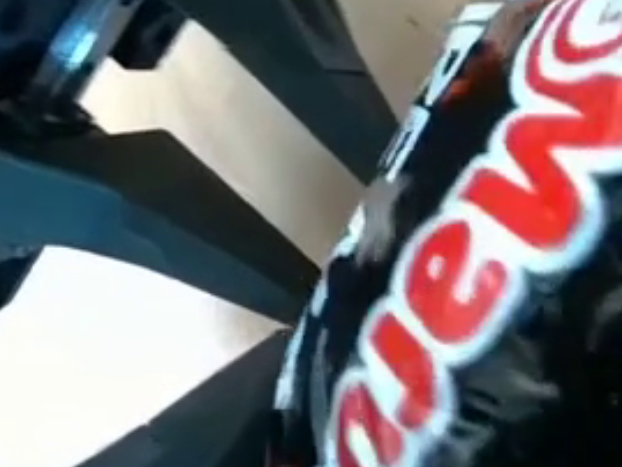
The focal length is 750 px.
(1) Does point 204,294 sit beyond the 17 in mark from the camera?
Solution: No
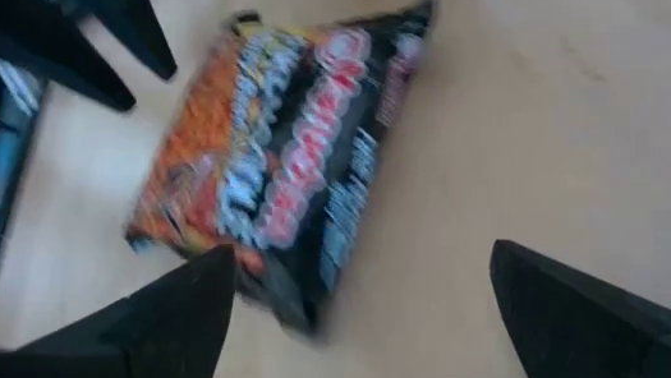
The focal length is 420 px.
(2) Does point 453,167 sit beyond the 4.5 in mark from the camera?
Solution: Yes
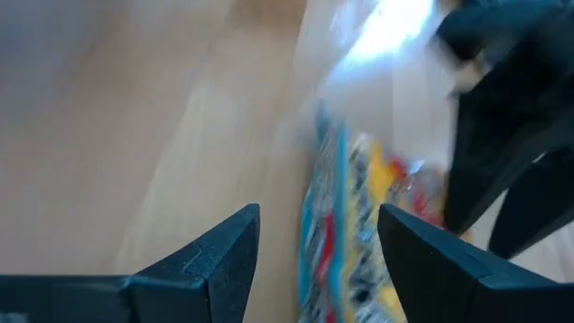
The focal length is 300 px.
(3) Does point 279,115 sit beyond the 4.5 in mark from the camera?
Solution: Yes
